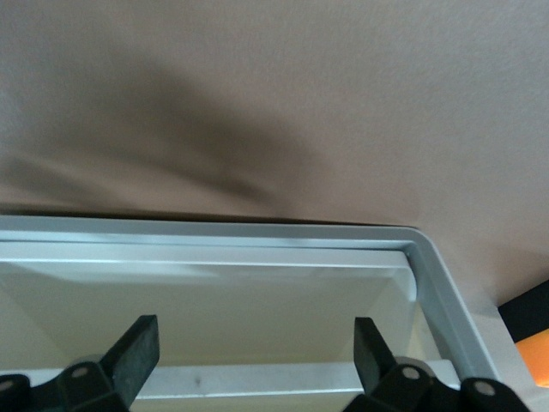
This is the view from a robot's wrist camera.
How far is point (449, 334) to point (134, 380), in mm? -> Roughly 153 millimeters in a straight line.
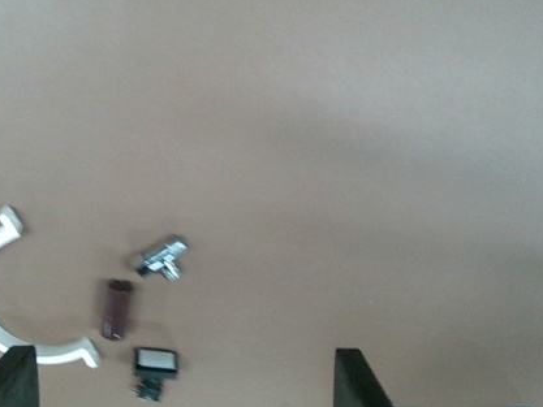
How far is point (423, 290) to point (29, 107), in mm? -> Roughly 501 millimeters in a straight line.
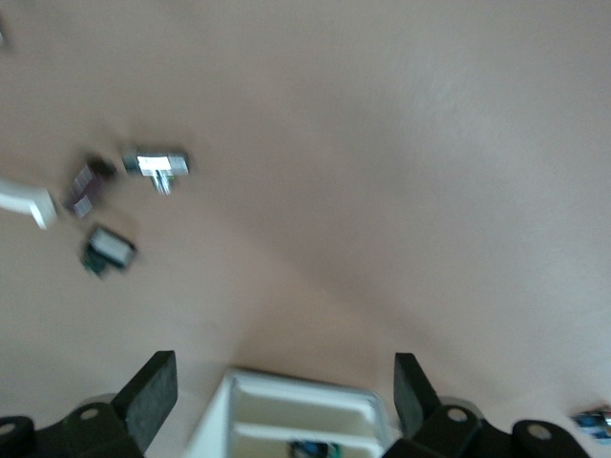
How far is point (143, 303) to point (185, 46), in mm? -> Roughly 337 millimeters in a straight line.
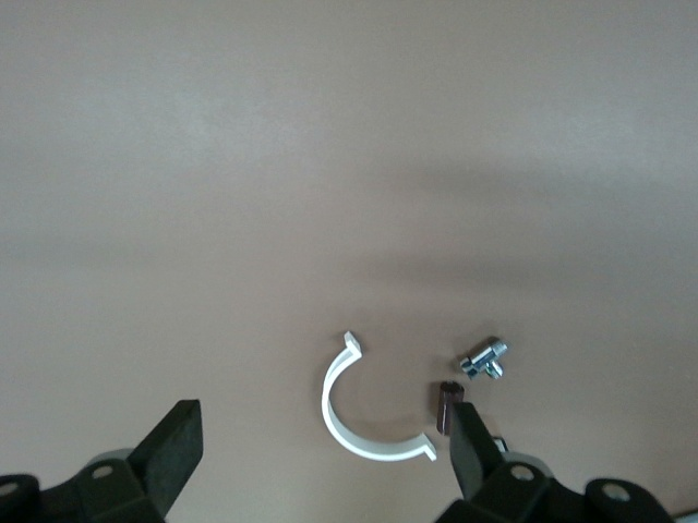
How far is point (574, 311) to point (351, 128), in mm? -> Roughly 338 millimeters in a straight line.
